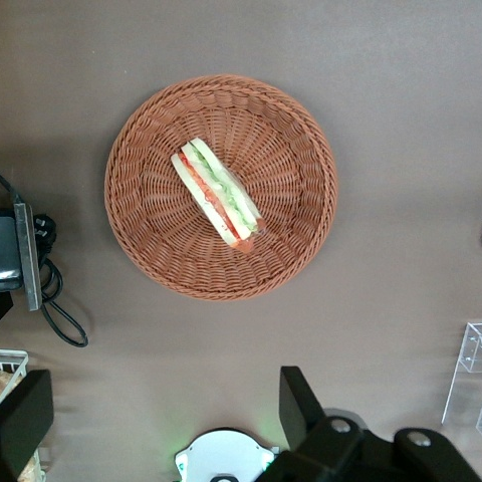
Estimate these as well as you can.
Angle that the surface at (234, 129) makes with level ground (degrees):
7
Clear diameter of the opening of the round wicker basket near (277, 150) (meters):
0.275
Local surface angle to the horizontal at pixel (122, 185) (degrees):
60
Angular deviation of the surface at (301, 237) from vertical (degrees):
29
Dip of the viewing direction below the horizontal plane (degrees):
67
